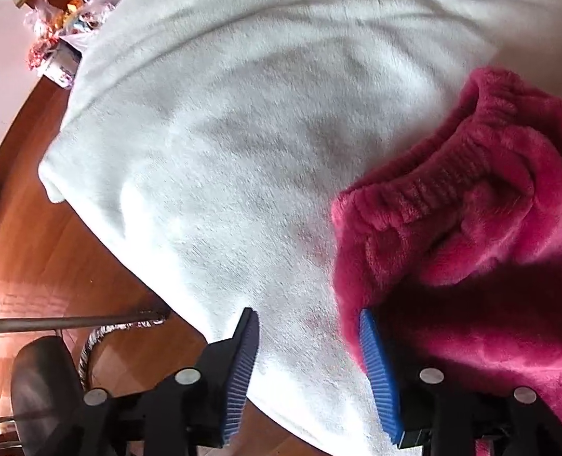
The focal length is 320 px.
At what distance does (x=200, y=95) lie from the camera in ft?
0.777

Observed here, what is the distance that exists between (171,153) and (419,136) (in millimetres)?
190

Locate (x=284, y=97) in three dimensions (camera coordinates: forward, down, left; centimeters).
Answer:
(22.4, -9.6, -0.2)

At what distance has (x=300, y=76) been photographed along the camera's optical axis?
0.738 feet

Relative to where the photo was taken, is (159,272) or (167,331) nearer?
(159,272)

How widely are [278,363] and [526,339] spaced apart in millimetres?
162

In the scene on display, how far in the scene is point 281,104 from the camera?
0.223 meters

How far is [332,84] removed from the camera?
22.1 cm

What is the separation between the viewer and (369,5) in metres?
0.224

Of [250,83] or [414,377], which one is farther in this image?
[250,83]

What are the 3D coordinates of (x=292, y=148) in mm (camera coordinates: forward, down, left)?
(217, -55, -7)

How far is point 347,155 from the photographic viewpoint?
0.702 ft

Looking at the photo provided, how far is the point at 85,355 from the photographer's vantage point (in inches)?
38.74

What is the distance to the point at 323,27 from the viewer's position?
229mm

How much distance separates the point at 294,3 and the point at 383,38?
0.293 ft

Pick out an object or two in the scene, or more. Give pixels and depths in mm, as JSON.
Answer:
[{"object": "magenta fleece pants", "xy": [547, 265], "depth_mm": 138}, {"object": "white blanket", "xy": [261, 99], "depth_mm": 226}]

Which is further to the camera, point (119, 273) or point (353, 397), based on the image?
point (119, 273)

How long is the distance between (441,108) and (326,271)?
14.6 centimetres
